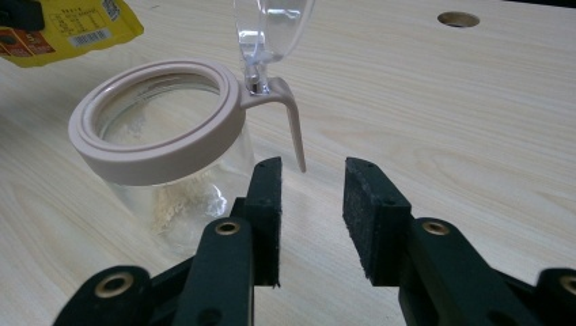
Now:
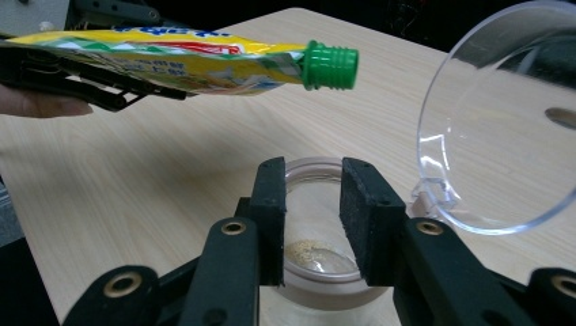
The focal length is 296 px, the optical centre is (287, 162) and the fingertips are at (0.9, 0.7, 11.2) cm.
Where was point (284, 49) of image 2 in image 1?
out of view
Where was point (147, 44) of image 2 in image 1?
out of view
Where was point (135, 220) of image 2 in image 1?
[21, 187]
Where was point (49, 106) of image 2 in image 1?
out of view
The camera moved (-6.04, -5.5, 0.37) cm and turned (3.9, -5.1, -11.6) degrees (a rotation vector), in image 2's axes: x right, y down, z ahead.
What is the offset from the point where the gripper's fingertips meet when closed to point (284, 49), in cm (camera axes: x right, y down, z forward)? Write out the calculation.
Same point in image 1: out of view, so can't triangulate
Depth by eye ≈ 12.1 cm
Right of the camera = (x - centre x) * depth / focal length = (284 - 287) * 12.1 / 296 = -0.1 cm
Down from the camera = (y - centre y) * depth / focal length = (49 - 162) * 12.1 / 296 = -4.6 cm
From the fingertips = (right, down, depth) - fingertips = (-0.1, -4.6, 12.1) - (0.9, 0.7, 11.2) = (-1.0, -5.3, 0.9) cm
Between the fingers? no
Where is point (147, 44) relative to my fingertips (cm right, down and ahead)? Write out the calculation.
Same point in image 1: out of view, so can't triangulate
Depth by eye ≈ 13.1 cm
Right of the camera = (x - centre x) * depth / focal length = (147 - 287) * 13.1 / 296 = -6.2 cm
Down from the camera = (y - centre y) * depth / focal length = (44 - 162) * 13.1 / 296 = -5.2 cm
From the fingertips = (right, down, depth) - fingertips = (-6.2, -5.2, 13.1) - (0.9, 0.7, 11.2) = (-7.1, -5.9, 1.9) cm
Between the fingers? no
